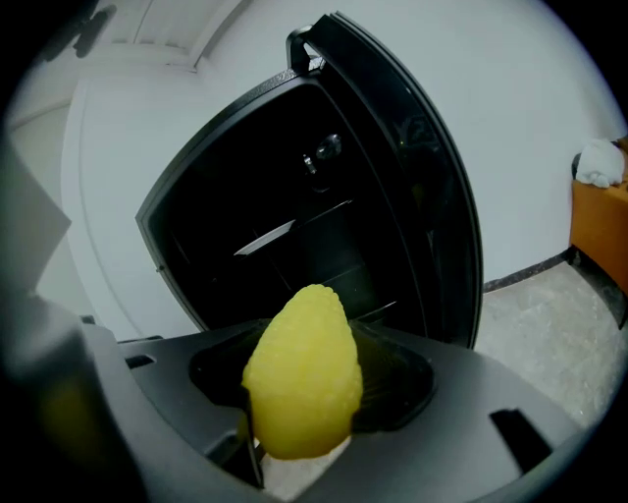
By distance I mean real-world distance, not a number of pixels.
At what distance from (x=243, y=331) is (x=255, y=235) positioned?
43.1cm

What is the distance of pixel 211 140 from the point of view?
5.25 inches

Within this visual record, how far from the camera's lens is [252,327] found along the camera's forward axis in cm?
7.5

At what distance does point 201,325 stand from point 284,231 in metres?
0.25

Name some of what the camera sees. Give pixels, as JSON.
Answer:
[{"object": "dark fridge shelves", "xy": [294, 231]}, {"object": "corn", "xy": [305, 378]}]

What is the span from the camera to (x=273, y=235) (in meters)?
0.32

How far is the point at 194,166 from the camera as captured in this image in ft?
0.49

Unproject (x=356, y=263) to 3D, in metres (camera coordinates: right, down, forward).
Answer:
(0.139, 0.049, 0.471)

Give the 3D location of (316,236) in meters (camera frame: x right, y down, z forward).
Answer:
(0.007, -0.039, 0.463)

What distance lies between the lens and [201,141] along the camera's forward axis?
13.3 centimetres

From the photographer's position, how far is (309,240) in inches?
18.43

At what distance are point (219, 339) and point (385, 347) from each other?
0.242 ft

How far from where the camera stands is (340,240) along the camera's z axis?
0.46 m

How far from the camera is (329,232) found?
45.5cm

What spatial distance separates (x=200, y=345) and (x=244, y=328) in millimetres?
29
